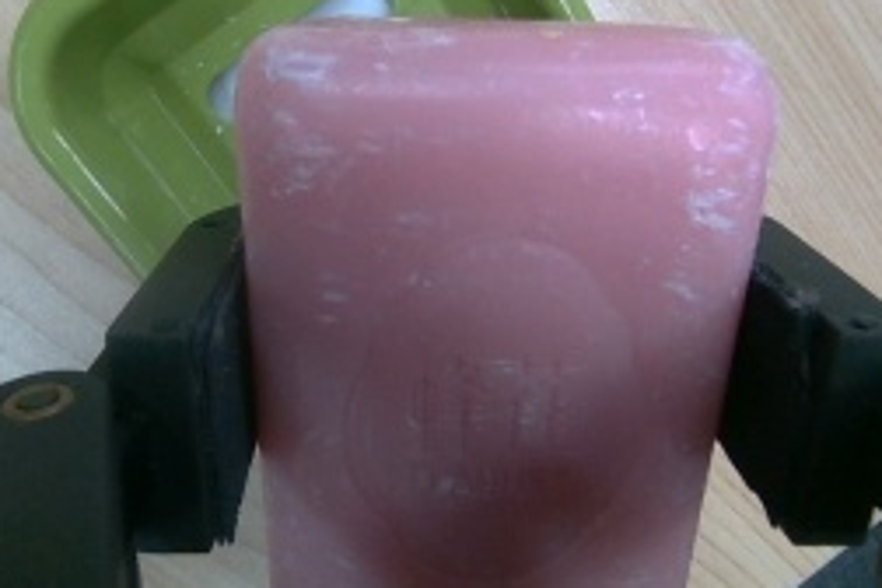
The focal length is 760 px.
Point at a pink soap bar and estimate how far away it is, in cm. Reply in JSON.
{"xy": [502, 187], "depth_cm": 7.1}
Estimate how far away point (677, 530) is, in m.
0.085
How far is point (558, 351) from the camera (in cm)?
7.6
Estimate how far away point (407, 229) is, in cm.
7.3
